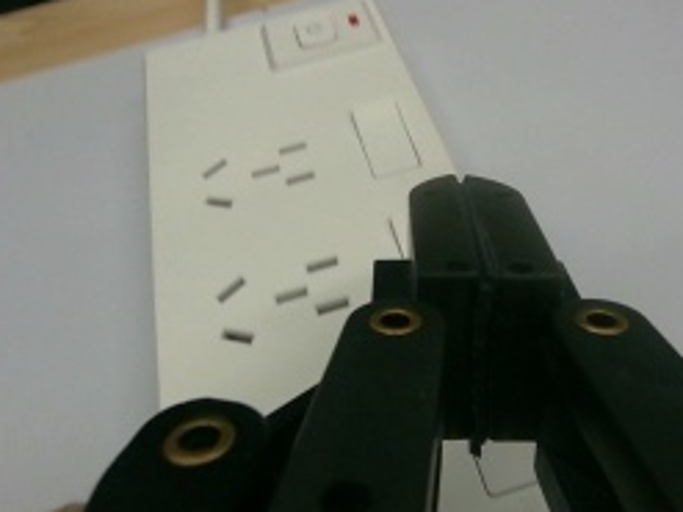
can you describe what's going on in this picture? a dark gripper with its jaws closed is hovering over a white power strip with slotted sockets and switches. the strip is lying on a pale, plain surface, with a bit of wood-coloured surface visible at the top left.
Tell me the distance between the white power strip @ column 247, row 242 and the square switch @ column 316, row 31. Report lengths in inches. 3.7 inches
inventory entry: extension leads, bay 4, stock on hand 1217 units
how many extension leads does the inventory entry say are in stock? the entry lists 1217 units in stock.
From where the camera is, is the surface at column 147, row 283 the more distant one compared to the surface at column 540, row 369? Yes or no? yes
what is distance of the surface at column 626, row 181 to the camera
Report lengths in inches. 7.2 inches
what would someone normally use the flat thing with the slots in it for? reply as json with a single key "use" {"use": "plugging in several electrical devices at once"}
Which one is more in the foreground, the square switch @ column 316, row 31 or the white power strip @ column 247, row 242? the white power strip
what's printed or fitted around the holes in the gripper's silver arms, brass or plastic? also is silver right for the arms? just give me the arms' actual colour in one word black
